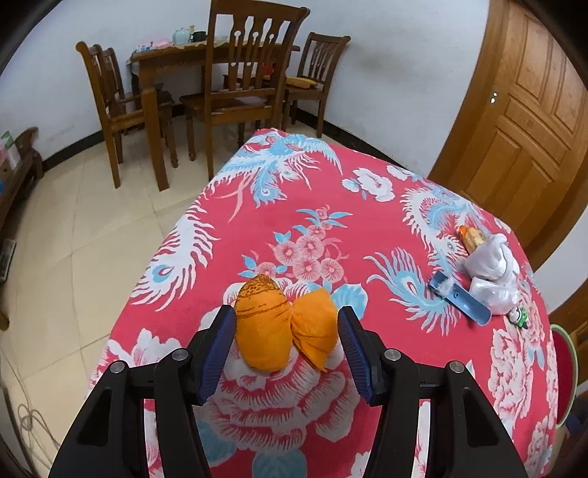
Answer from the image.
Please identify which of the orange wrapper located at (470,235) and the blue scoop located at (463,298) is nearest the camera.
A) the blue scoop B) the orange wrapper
A

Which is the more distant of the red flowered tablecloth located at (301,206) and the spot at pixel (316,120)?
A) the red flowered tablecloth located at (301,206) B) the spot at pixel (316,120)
B

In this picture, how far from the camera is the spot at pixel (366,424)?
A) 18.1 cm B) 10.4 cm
B

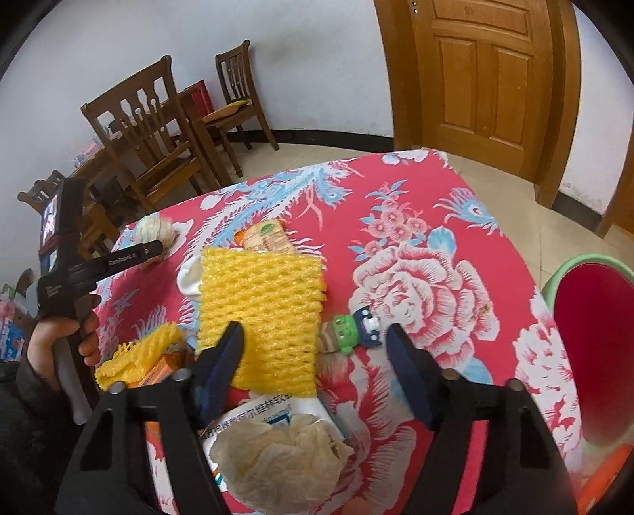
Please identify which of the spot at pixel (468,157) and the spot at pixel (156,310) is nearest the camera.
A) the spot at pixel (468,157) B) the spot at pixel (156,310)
B

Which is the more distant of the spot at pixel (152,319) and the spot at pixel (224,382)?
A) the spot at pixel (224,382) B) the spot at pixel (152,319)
B

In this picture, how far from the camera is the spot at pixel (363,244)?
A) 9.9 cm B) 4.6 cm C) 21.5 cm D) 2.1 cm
C

